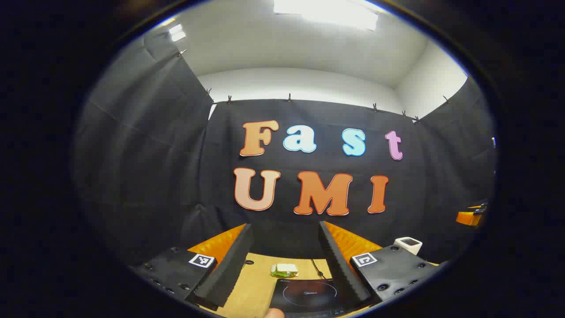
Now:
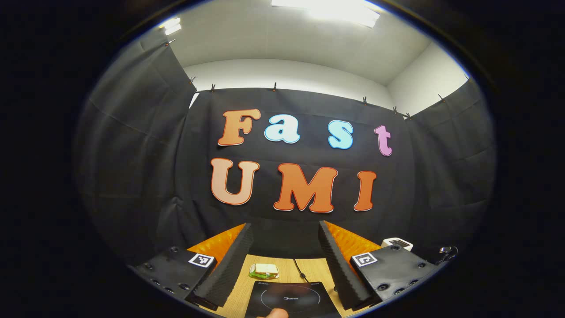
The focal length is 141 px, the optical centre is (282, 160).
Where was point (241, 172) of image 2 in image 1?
[263, 180]
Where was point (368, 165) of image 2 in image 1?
[381, 170]
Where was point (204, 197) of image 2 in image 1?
[227, 204]
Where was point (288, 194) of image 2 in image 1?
[307, 199]
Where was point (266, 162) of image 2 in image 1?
[286, 171]
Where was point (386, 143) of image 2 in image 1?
[397, 148]
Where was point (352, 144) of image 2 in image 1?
[365, 151]
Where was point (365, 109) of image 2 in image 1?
[376, 115]
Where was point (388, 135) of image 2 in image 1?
[399, 140]
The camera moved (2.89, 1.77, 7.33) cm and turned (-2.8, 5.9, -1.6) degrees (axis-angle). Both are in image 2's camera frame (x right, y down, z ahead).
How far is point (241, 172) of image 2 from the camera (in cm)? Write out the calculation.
Same point in image 1: (263, 180)
Lens distortion: small
With the camera's turn undone = (263, 180) rotated by (2.8, -5.9, 1.6) degrees = (248, 173)
Disparity in x = 248 - 241 = 7 px, too small to triangulate
Estimated depth: about 82.1 cm
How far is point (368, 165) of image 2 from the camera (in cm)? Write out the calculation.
Same point in image 1: (381, 170)
Lens distortion: too large to triangulate
Estimated depth: about 81.3 cm
